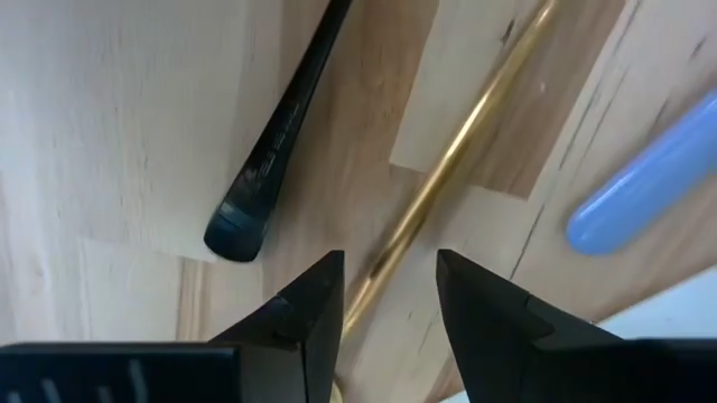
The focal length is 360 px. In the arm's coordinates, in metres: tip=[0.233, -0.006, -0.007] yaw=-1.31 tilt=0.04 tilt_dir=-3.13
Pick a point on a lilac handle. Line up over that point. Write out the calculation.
Lilac handle: at (649, 191)
Where the gripper would land: (392, 256)
Gap right in the picture ≈ 0.073 m
Gap up in the picture ≈ 0.023 m
Picture right, in the arm's axes = (cos(yaw), sin(yaw)) = (cos(-1.31), sin(-1.31)) = (0.258, -0.966)
Picture up, in the arm's axes = (-sin(yaw), cos(yaw)) = (0.966, 0.258)
Move = gap right × picture right + gap up × picture up = 0.073 × (0.258, -0.966) + 0.023 × (0.966, 0.258) = (0.041, -0.065) m
Target = tip + move = (0.233, -0.006) + (0.041, -0.065) = (0.274, -0.071) m
Distance to move = √(0.041² + (-0.065)²) = 0.077 m
Lined up before the move (within 0.02 m)? 0.077 ≥ 0.02, so no
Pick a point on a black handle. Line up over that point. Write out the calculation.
Black handle: at (280, 133)
Where the gripper would land: (392, 256)
Gap right in the picture ≈ -0.031 m
Gap up in the picture ≈ 0.040 m
Picture right, in the arm's axes = (cos(yaw), sin(yaw)) = (cos(-1.31), sin(-1.31)) = (0.258, -0.966)
Picture up, in the arm's axes = (-sin(yaw), cos(yaw)) = (0.966, 0.258)
Move = gap right × picture right + gap up × picture up = -0.031 × (0.258, -0.966) + 0.040 × (0.966, 0.258) = (0.031, 0.040) m
Target = tip + move = (0.233, -0.006) + (0.031, 0.040) = (0.264, 0.034) m
Distance to move = √(0.031² + 0.040²) = 0.051 m
Lined up before the move (within 0.02 m)? 0.051 ≥ 0.02, so no
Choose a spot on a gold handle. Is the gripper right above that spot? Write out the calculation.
Gold handle: at (449, 168)
Where the gripper would land: (392, 256)
Gap right in the picture ≈ 0.016 m
Gap up in the picture ≈ 0.030 m
Picture right, in the arm's axes = (cos(yaw), sin(yaw)) = (cos(-1.31), sin(-1.31)) = (0.258, -0.966)
Picture up, in the arm's axes = (-sin(yaw), cos(yaw)) = (0.966, 0.258)
Move = gap right × picture right + gap up × picture up = 0.016 × (0.258, -0.966) + 0.030 × (0.966, 0.258) = (0.033, -0.008) m
Target = tip + move = (0.233, -0.006) + (0.033, -0.008) = (0.266, -0.014) m
Distance to move = √(0.033² + (-0.008)²) = 0.034 m
Lined up (within 0.02 m)? 0.034 ≥ 0.02, so no
